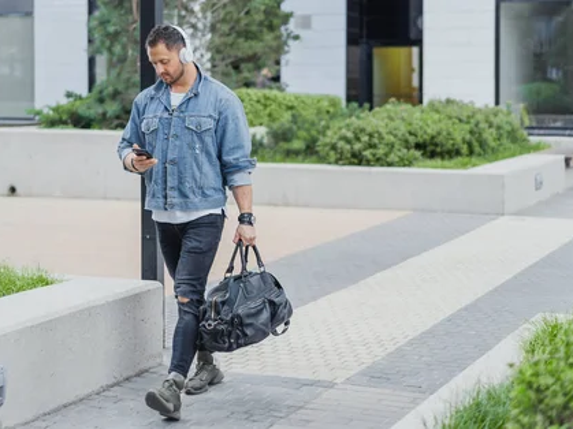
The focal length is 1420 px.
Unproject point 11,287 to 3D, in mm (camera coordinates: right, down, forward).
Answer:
(-1522, 405, 7841)

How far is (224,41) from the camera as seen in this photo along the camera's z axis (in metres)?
23.3

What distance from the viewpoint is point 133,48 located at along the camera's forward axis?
71.7 ft

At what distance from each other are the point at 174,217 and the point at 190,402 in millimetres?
976

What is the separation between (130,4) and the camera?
21991 mm

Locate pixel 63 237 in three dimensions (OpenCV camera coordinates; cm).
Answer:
(-229, 23, 1457)

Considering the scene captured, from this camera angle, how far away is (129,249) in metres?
13.7

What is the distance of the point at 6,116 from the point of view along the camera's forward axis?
32622mm

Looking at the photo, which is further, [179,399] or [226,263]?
[226,263]

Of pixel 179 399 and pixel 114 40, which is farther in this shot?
pixel 114 40

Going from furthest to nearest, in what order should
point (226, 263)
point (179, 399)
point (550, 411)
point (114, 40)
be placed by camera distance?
point (114, 40)
point (226, 263)
point (179, 399)
point (550, 411)

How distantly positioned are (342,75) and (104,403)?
2343 cm

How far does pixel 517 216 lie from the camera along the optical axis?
54.6ft

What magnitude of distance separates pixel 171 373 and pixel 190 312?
328mm

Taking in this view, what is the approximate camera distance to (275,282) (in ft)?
23.5

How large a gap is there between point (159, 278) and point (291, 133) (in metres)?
11.0

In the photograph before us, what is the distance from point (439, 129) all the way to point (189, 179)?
12.1 m

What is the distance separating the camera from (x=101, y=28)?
22150 mm

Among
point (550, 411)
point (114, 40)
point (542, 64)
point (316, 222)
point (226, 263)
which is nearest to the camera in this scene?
point (550, 411)

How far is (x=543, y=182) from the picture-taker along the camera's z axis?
1850 cm

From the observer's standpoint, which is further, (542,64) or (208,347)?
(542,64)

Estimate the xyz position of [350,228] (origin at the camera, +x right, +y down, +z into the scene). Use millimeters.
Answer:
(692, 155, 15352)

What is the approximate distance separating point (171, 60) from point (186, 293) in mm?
1171
